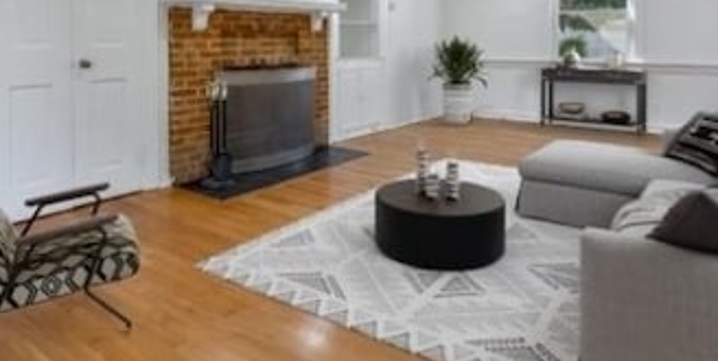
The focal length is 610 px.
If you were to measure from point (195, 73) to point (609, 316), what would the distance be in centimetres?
406

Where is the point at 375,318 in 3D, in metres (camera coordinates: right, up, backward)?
(0.07, -0.58, -2.70)

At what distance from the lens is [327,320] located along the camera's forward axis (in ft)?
8.88

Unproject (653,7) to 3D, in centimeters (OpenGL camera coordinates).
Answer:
(360, 213, -738)

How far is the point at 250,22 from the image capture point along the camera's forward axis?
18.4 ft

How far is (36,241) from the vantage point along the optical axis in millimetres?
2390

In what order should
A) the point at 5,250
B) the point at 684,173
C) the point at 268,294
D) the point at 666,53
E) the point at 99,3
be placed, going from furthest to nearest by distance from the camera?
the point at 666,53
the point at 99,3
the point at 684,173
the point at 268,294
the point at 5,250

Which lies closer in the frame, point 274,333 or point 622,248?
point 622,248

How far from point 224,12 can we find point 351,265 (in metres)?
3.01

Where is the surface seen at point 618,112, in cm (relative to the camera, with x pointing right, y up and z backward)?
(326, 87, -773)

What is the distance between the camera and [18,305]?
2.36 m

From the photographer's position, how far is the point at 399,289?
117 inches

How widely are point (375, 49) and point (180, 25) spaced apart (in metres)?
3.23

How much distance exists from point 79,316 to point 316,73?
13.6ft

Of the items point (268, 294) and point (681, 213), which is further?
point (268, 294)

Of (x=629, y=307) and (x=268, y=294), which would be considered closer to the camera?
(x=629, y=307)

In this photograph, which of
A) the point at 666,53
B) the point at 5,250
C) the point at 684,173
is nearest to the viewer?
the point at 5,250

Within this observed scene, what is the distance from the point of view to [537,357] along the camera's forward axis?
2.38 meters

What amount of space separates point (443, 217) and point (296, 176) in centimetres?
237

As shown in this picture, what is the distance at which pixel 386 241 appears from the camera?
3362 mm

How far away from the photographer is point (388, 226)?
332 centimetres

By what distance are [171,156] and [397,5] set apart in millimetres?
4153

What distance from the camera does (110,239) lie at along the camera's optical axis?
2569 mm
